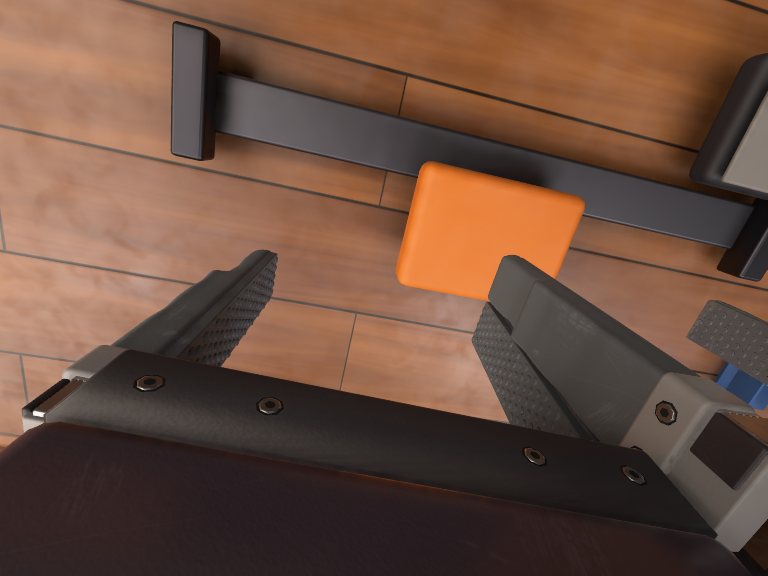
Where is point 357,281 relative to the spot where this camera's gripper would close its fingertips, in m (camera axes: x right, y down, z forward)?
(-0.022, -0.012, 0.148)

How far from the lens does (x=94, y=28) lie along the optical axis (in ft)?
0.834

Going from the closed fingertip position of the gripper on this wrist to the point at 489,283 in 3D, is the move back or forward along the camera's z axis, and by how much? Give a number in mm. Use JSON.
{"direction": "forward", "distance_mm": 88}

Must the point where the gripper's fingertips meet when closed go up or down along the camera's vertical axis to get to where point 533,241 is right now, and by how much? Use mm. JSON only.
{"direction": "up", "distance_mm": 39}

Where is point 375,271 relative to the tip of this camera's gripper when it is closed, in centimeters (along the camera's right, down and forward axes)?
(-0.5, -2.0, 14.6)

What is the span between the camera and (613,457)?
0.076 meters

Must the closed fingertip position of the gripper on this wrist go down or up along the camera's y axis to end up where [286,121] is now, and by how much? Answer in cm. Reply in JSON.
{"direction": "up", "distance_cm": 12.5}

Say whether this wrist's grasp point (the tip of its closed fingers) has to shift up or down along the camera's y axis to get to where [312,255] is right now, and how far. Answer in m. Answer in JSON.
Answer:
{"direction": "up", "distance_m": 0.034}

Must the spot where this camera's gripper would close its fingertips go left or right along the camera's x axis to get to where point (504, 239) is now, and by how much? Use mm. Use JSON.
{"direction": "right", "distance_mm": 88}

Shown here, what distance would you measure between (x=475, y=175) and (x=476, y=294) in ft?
0.282

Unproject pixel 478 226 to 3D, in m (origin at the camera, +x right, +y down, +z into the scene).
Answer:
(0.066, -0.043, 0.257)

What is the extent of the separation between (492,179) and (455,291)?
0.271 feet

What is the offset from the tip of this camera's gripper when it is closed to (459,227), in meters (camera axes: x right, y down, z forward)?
(0.055, -0.048, 0.071)

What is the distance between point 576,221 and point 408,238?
119mm

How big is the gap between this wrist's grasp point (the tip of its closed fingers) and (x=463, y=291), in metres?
0.109

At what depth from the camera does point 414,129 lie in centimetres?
27.2

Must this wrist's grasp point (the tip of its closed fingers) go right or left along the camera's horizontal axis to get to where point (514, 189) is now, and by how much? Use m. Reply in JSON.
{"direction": "right", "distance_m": 0.091}

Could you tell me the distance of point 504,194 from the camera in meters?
0.250

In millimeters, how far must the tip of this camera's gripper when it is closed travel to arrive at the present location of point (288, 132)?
159

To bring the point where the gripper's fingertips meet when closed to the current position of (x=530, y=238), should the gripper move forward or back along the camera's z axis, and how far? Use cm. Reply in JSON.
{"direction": "forward", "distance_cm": 7.7}
